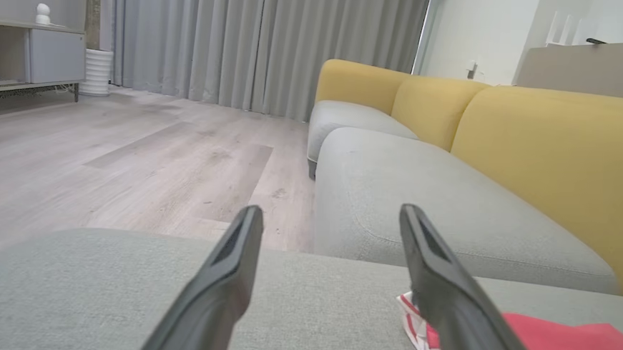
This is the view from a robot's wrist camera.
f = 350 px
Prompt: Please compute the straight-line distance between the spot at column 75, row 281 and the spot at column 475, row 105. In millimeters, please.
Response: Approximately 1565 mm.

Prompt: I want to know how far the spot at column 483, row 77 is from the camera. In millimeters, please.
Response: The camera is 2065 mm from the spot at column 483, row 77.

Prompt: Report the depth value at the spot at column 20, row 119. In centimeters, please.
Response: 193.1 cm or so.

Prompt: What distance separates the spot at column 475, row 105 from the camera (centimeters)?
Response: Approximately 150.6 cm.

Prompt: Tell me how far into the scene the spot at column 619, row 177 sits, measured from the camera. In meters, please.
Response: It's about 0.728 m away.

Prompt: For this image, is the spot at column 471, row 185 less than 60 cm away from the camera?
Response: no

